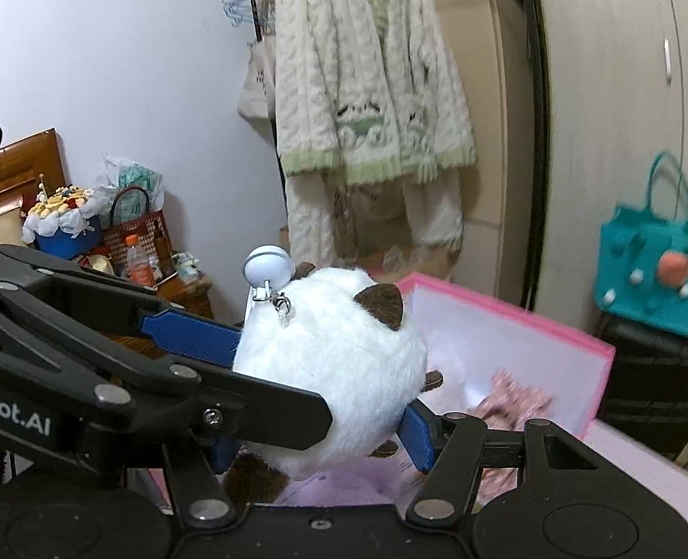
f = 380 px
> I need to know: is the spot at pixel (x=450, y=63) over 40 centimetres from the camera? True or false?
true
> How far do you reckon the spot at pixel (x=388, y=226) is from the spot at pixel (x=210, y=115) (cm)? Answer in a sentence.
The 3D distance between the spot at pixel (x=388, y=226) and the spot at pixel (x=210, y=115) comes to 77.2 centimetres.
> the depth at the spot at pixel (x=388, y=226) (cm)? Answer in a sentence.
As far as I can tell, the spot at pixel (x=388, y=226) is 140.0 centimetres from the camera.
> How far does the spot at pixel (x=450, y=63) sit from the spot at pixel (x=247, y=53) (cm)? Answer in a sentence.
Taking depth into account, the spot at pixel (x=247, y=53) and the spot at pixel (x=450, y=63) are 76.2 centimetres apart.
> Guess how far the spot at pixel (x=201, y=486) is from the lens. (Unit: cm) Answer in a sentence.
Seen from the camera, the spot at pixel (x=201, y=486) lies at a depth of 5.9 centimetres.
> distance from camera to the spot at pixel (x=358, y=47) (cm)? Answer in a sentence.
Seen from the camera, the spot at pixel (x=358, y=47) lies at a depth of 77.9 centimetres.
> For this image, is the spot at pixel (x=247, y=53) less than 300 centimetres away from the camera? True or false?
true
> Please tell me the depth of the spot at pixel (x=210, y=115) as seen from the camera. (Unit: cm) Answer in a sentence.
The distance between the lens and the spot at pixel (x=210, y=115) is 123.0 centimetres.
